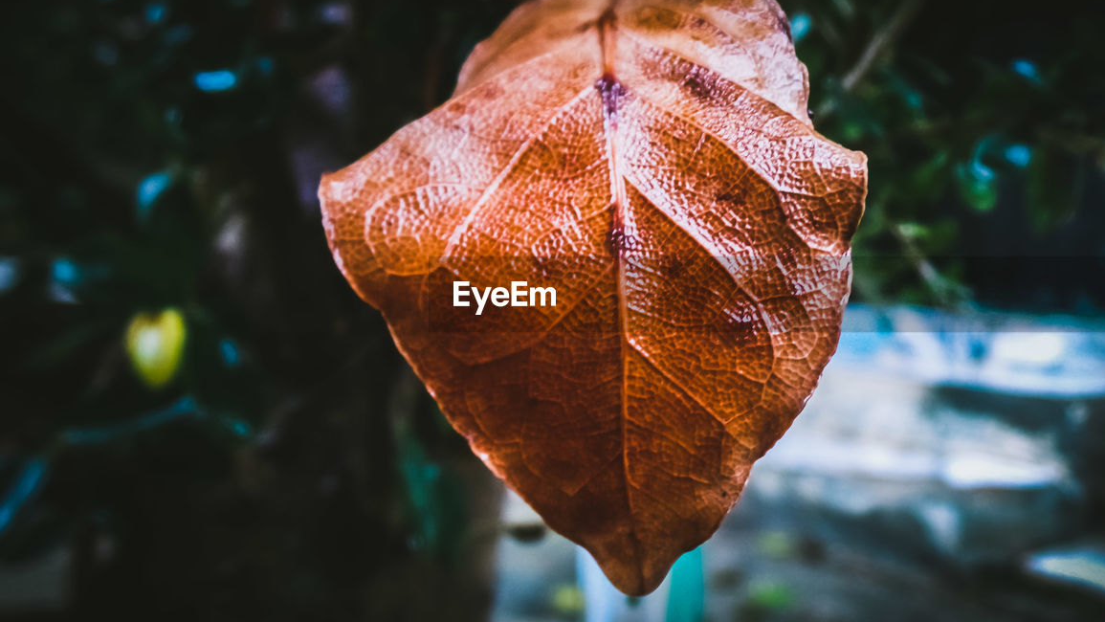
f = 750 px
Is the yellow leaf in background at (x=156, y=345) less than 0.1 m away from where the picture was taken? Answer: no
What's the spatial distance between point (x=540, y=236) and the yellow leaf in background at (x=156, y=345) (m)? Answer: 0.265 m
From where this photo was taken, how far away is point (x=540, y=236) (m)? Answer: 0.159 m
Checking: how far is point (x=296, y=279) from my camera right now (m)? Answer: 0.447 m
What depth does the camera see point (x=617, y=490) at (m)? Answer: 0.154 m
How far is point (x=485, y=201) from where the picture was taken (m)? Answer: 0.164 m
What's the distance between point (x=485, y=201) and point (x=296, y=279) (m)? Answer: 0.326 m
